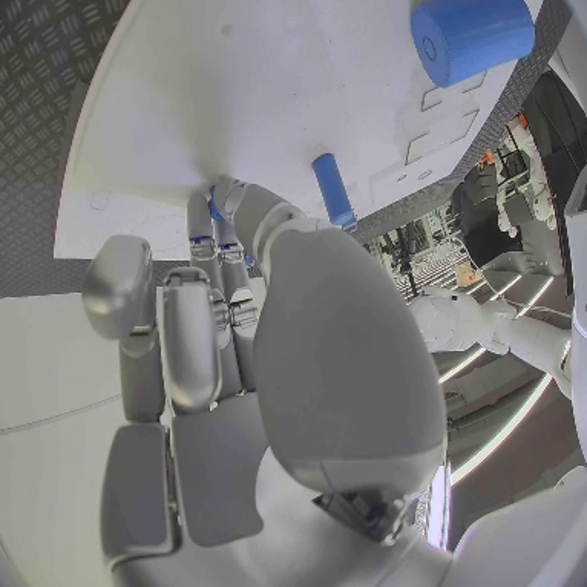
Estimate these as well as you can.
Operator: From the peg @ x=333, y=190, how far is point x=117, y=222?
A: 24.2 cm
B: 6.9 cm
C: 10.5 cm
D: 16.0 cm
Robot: D
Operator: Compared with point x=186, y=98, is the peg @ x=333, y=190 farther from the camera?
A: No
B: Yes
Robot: B
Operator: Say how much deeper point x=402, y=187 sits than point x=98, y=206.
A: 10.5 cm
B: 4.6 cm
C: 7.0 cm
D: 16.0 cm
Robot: D
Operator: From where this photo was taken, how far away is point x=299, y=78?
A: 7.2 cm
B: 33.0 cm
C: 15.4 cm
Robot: A
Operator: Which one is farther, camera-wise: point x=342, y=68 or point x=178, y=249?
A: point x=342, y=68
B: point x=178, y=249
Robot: B
